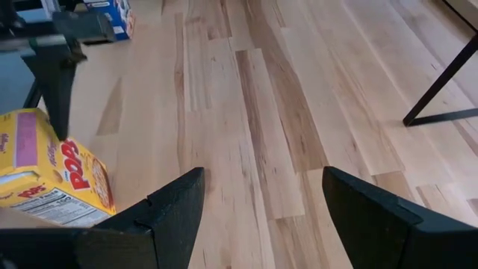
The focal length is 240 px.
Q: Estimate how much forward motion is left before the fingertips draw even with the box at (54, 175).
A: around 7.7 cm
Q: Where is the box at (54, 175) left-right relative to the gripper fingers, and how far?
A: left 16.7 cm
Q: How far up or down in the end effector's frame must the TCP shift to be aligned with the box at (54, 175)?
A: down 4.5 cm
